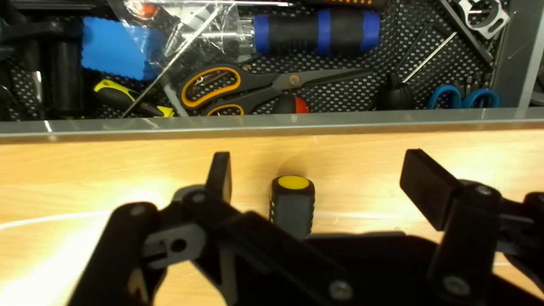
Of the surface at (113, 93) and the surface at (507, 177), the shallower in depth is the surface at (507, 177).
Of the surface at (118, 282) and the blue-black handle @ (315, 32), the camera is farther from the blue-black handle @ (315, 32).
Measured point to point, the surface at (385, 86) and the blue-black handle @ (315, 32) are 0.11 m apart.
